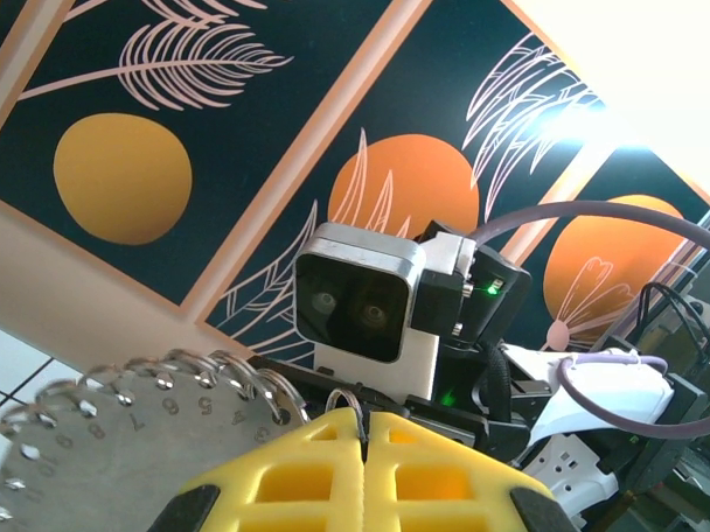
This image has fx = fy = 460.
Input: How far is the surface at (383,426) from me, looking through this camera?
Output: ~8.3cm.
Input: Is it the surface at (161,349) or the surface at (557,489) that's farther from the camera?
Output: The surface at (161,349).
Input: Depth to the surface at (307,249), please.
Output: ~15.7cm.
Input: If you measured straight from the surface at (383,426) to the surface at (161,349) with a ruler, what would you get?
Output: ~67.1cm.
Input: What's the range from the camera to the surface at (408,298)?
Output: ~15.3cm.
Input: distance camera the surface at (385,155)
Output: ~65.6cm.
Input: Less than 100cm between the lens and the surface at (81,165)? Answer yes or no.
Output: Yes.
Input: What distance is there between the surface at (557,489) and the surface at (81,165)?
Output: ~68.1cm.
